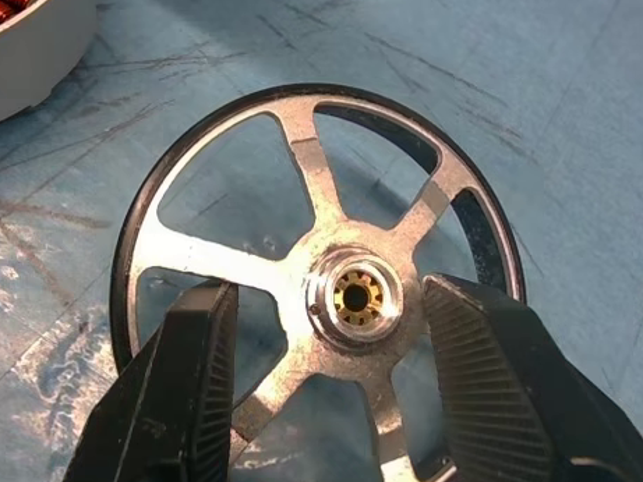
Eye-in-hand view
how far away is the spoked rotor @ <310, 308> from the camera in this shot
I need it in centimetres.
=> 10
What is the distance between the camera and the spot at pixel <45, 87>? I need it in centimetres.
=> 12
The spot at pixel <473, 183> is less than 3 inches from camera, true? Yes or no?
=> No.
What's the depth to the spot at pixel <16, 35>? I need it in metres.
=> 0.10
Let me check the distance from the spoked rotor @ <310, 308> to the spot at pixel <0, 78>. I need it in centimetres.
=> 8
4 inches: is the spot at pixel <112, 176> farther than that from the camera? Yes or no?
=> Yes.
